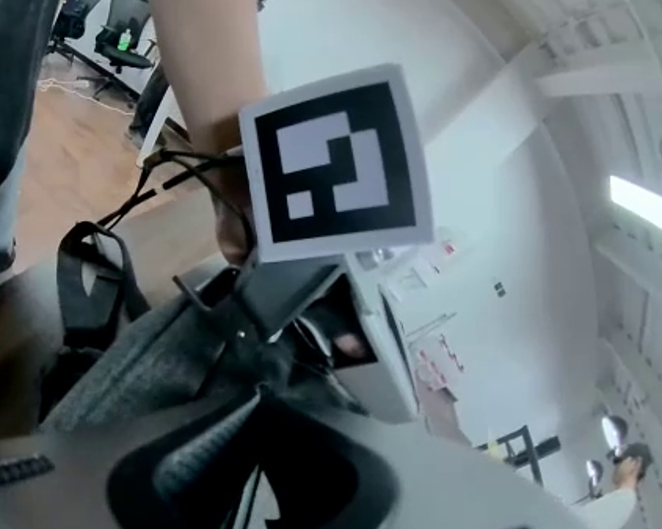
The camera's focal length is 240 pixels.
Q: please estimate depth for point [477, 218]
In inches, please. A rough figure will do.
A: 98 inches.
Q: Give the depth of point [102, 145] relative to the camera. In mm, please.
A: 1191 millimetres.
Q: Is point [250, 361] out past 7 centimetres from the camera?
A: Yes.
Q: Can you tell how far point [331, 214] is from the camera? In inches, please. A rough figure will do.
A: 3 inches.
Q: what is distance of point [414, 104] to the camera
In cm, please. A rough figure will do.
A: 205 centimetres.
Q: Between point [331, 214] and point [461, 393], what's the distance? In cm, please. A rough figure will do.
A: 465 centimetres.
